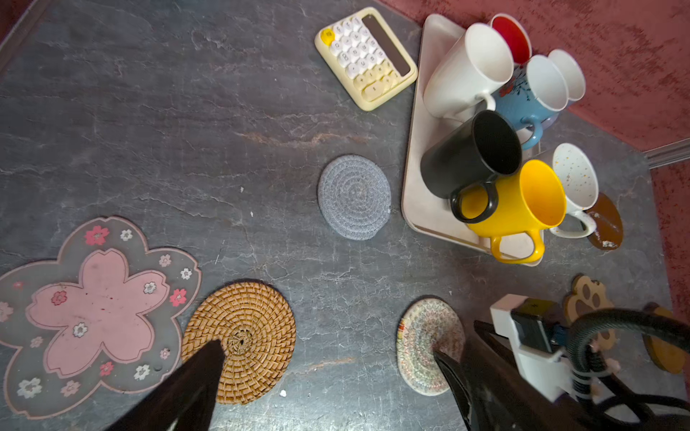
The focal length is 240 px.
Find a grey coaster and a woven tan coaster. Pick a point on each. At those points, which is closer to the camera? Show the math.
Grey coaster: at (353, 183), depth ≈ 32.6 cm
Woven tan coaster: at (243, 316), depth ≈ 25.4 cm
Compare the depths: 25.4 < 32.6
Closer: woven tan coaster
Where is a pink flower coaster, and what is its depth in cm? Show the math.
Pixel: (92, 307)
Edges: (74, 231), (118, 391)
Span in the image = √((118 − 74)² + (391 − 231)²) = 166 px
Actual span ≈ 14.1 cm
Distance from the camera = focal length × actual span ÷ span in the image = 240 × 14.1 ÷ 166 = 20.4 cm
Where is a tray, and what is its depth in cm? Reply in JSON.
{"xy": [427, 214], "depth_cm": 35.8}
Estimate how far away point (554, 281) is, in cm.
41.8
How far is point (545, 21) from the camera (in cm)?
41.8
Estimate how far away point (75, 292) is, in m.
0.218
